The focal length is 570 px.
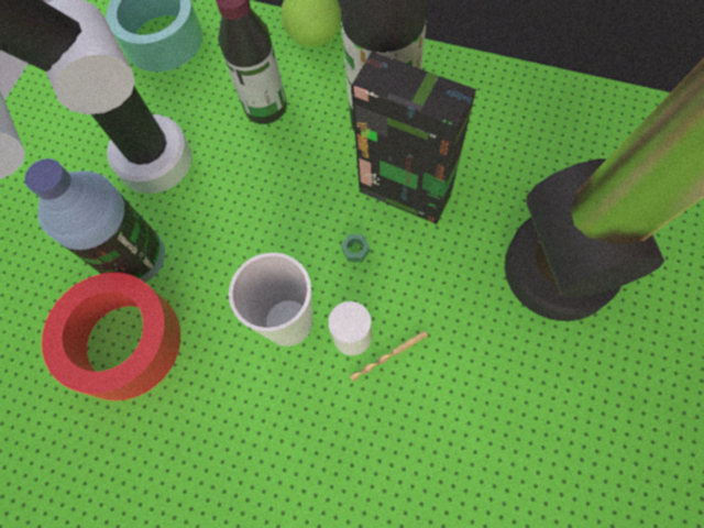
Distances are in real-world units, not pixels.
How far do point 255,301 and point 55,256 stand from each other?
0.800ft

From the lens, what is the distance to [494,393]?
1.762 ft

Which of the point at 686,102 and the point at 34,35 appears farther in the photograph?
the point at 34,35

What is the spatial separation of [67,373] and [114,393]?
0.149ft

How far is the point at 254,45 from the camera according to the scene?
54.9 centimetres

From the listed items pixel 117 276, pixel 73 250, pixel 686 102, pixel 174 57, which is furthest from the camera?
pixel 174 57

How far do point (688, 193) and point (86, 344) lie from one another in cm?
54.0

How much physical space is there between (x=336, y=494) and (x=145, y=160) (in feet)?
1.264

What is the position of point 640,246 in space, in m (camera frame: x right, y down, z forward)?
(0.222, -0.013, 0.437)

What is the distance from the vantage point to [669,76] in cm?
95.7

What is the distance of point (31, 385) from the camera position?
56.2cm

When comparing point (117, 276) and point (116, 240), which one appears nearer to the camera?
point (116, 240)

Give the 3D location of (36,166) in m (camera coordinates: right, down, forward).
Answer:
(-0.248, -0.077, 0.449)

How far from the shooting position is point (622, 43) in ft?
3.041

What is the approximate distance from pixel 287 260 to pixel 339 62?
311 millimetres

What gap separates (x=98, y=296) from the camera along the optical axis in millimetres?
548

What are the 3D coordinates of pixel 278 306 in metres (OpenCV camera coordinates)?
(-0.074, 0.043, 0.574)

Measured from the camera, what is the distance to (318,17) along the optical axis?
2.103 feet

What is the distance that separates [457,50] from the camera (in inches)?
26.87

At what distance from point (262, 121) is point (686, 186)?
0.445 metres

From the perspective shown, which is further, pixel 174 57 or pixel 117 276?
pixel 174 57

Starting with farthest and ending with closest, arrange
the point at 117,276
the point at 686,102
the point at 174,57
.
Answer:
the point at 174,57 > the point at 117,276 > the point at 686,102

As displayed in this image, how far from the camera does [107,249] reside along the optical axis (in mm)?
510
